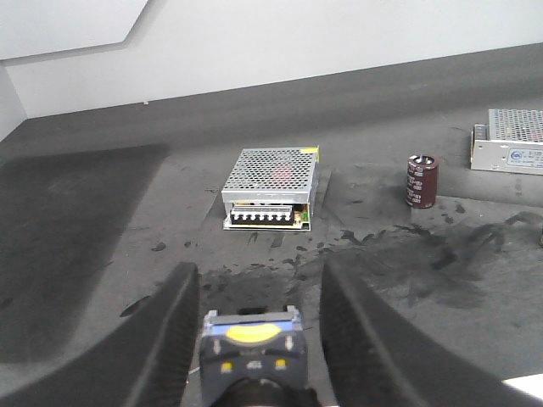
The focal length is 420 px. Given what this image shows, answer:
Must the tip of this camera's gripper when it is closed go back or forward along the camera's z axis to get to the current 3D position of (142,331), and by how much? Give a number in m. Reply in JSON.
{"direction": "back", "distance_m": 0.040}

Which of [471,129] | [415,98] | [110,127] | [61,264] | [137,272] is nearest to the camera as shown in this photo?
[137,272]

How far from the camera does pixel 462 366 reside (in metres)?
0.071

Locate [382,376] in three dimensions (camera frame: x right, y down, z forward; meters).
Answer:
(0.020, 0.032, 0.071)

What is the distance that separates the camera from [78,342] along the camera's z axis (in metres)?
0.354

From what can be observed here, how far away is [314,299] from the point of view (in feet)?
1.181

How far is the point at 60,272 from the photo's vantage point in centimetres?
43.9

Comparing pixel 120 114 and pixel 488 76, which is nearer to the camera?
pixel 488 76

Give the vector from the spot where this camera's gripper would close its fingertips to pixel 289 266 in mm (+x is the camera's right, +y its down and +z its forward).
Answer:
(26, 48, 279)

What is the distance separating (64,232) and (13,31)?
1.659 feet

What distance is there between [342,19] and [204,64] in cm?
29.6

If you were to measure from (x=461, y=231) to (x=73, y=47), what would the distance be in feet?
2.497

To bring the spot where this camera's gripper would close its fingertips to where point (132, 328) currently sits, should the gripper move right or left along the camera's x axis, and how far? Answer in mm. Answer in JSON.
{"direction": "left", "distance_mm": 25}

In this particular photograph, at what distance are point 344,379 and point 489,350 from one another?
10.15 inches

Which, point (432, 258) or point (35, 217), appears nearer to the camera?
point (432, 258)

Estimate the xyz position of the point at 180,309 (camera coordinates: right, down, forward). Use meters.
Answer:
(-0.018, 0.027, 0.091)

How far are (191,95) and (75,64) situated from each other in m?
0.238

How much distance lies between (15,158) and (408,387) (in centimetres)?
80.4

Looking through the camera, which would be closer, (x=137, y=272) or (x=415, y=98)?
(x=137, y=272)

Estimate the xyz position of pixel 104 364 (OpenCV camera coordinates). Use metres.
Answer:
(-0.026, 0.030, 0.069)

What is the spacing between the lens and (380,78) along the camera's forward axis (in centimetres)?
84.2

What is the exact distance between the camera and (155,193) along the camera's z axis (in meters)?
0.554

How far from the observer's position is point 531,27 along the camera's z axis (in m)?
0.898

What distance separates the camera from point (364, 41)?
0.883 meters

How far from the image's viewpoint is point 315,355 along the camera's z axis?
12.31 inches

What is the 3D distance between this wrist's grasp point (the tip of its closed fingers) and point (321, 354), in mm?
220

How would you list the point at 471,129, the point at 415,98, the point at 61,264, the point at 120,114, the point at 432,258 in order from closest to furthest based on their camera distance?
the point at 432,258 < the point at 61,264 < the point at 471,129 < the point at 415,98 < the point at 120,114
